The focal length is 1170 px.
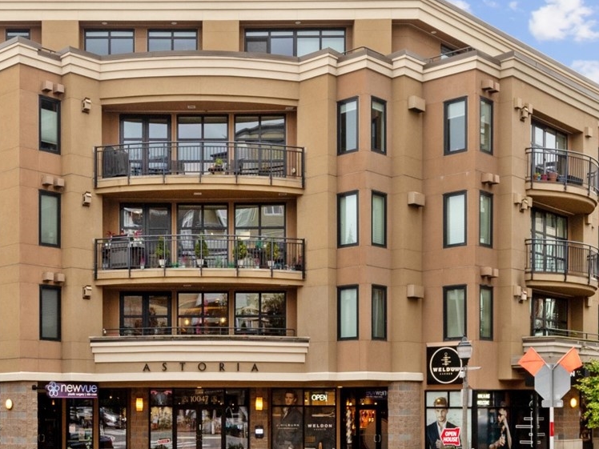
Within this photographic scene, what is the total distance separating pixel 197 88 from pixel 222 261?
570cm

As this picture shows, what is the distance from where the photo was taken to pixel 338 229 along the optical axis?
3835 centimetres

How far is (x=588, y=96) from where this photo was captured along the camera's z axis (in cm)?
4455

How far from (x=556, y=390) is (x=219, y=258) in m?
15.2

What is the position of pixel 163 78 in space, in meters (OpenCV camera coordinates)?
(-4.45, -4.82, 38.19)

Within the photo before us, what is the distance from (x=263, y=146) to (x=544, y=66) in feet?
56.0

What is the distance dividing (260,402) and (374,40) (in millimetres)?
12969

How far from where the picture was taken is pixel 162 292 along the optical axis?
39272 millimetres

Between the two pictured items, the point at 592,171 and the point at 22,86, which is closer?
the point at 22,86

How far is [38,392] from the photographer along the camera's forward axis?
3649 cm

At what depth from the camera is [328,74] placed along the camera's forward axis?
38416 millimetres

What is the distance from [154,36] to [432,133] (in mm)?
10390

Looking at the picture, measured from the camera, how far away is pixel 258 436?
3860 centimetres

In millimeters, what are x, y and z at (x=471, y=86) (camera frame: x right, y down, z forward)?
(5481, -4430, 38255)

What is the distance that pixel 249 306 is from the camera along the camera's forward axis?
129 ft

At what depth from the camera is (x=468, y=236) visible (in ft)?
125

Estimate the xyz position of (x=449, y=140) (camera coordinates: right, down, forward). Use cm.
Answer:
(487, -275, 3888)

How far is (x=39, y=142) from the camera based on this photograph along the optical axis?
36.9 metres

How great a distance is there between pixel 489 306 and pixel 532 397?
11.7ft
